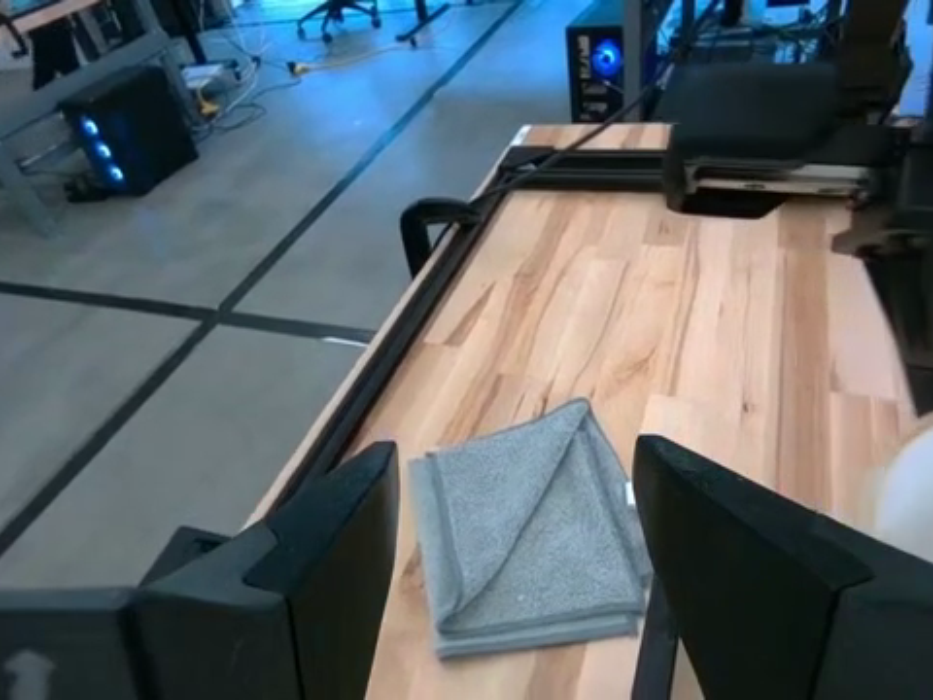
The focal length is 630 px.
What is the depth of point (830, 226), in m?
0.638
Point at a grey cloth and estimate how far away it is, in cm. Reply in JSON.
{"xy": [537, 570], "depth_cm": 40.8}
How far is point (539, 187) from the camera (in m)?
0.803
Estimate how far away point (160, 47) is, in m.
3.320
